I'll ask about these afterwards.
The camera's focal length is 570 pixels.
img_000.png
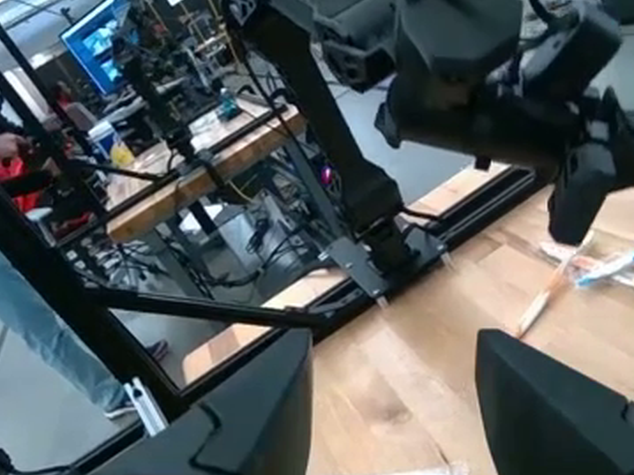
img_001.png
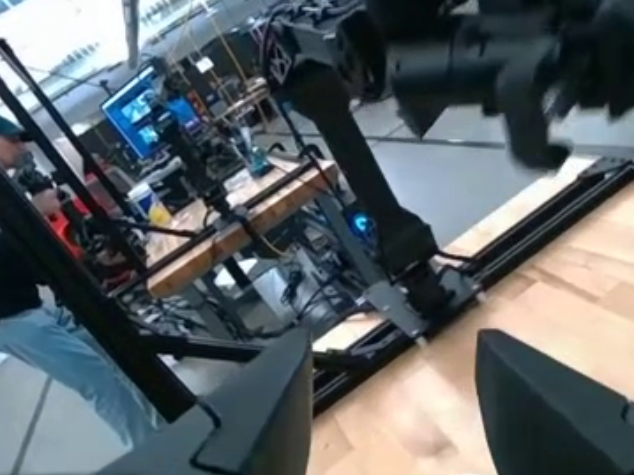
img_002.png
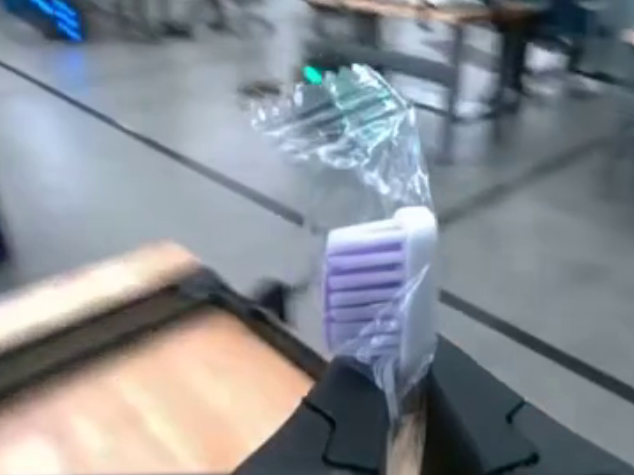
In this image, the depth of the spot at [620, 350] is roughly 1.89m.
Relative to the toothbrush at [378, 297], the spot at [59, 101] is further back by 4.42m.
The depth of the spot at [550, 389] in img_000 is 0.08m.
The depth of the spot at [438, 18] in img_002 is 3.06m.
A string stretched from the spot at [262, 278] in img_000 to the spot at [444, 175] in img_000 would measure 1.12m.
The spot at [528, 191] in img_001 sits 1.00m from the camera.
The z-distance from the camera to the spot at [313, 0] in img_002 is 3.78m.
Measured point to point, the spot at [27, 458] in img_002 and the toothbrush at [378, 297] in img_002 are 0.55m apart.
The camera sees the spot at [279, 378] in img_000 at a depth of 0.08m.
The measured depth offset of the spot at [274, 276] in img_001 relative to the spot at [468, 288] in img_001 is 2.58m.
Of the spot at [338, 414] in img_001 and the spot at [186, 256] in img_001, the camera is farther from the spot at [186, 256] in img_001.
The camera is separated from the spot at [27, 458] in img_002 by 0.52m.
